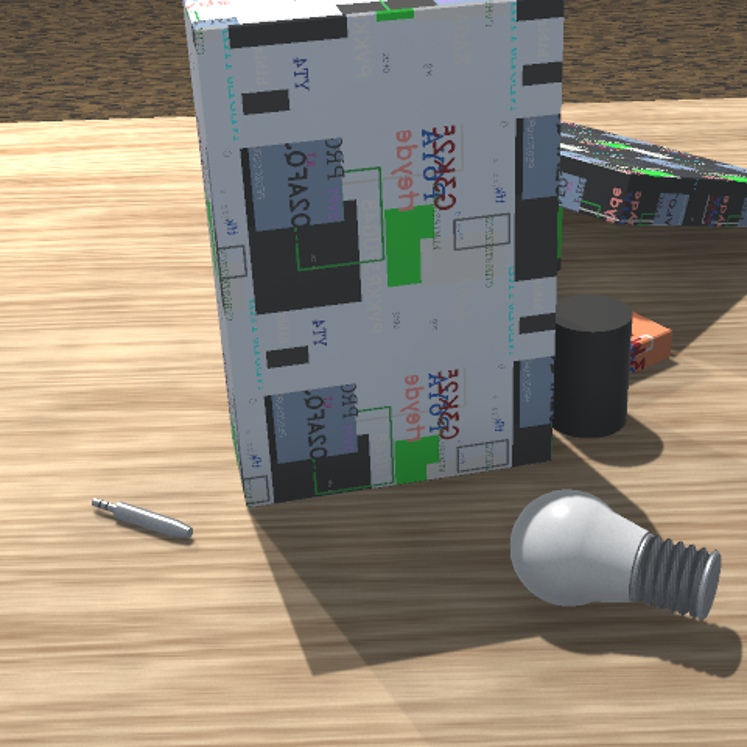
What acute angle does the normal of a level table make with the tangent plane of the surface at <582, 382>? About 0°.
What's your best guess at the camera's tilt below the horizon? About 29°.
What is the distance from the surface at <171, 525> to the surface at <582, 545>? About 170 millimeters.
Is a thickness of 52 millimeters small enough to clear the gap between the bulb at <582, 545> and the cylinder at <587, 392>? Yes.
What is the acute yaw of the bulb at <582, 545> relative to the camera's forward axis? About 61°.
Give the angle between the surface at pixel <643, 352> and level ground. About 89°.
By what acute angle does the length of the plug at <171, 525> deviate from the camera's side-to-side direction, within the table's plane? About 29°.
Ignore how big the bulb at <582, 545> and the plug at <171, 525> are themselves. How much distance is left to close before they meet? About 132 millimeters.
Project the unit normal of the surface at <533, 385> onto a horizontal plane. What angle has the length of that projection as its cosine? About 0°.
